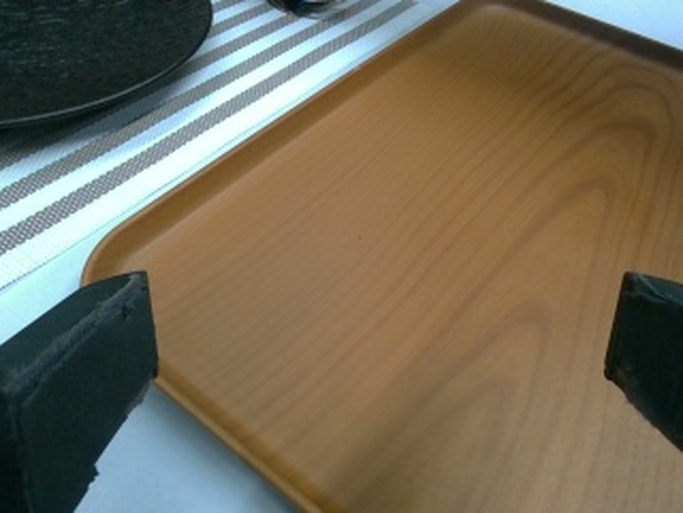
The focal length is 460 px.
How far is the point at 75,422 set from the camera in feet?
0.204

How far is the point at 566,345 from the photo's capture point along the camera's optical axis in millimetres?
174

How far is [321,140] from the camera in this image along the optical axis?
23.4cm

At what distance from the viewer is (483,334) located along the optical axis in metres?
0.174

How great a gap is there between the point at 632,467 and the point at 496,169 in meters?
0.142

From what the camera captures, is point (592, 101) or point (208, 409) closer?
point (208, 409)

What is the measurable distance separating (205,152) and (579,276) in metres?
0.180

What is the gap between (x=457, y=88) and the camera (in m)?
0.278

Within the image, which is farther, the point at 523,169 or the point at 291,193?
the point at 523,169

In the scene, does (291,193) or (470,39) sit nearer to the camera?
(291,193)

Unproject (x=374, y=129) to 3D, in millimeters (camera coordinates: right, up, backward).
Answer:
(17, 67, -245)

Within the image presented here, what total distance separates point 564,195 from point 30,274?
236 mm

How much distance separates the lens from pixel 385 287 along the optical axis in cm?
18.2

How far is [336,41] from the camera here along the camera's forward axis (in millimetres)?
308

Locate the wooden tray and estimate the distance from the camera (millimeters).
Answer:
(485,214), 213 millimeters

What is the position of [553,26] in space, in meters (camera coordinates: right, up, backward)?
(0.160, 0.173, -0.347)

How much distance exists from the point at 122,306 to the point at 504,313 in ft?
0.478

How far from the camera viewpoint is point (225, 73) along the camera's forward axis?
27.0cm
